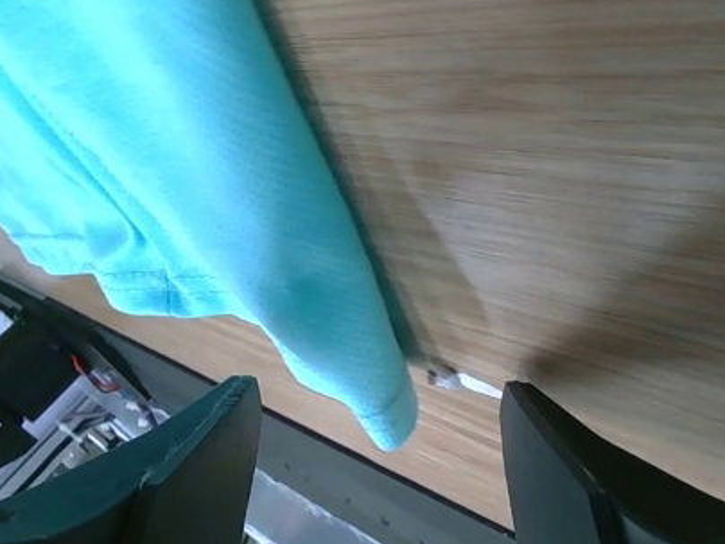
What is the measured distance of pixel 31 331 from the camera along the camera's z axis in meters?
0.52

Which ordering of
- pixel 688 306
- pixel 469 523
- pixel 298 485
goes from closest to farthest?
pixel 688 306, pixel 469 523, pixel 298 485

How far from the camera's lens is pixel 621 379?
0.13 m

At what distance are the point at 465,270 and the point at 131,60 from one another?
69 millimetres

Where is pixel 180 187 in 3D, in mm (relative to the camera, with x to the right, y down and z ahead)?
(-34, -16, 135)

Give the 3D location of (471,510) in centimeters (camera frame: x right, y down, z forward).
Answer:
(4.0, 8.7, 25.2)

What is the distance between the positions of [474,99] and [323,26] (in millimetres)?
27

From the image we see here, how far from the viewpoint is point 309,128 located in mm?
129

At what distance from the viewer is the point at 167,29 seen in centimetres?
11.2

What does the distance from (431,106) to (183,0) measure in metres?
0.04

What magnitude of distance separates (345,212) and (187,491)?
0.06 metres

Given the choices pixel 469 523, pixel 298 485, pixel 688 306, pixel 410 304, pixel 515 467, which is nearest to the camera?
pixel 688 306

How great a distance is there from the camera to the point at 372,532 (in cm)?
37.3

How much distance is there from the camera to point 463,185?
115 millimetres

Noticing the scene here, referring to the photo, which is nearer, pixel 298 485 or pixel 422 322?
pixel 422 322

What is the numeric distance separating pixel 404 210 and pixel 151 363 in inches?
12.94

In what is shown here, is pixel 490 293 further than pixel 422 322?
No

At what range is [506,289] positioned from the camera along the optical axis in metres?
0.13

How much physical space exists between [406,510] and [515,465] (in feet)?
0.61

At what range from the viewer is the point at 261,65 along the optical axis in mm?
116

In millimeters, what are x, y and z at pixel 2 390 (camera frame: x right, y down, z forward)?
(-251, 83, 495)

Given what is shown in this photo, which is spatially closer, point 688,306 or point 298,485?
point 688,306

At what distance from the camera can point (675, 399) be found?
121 mm
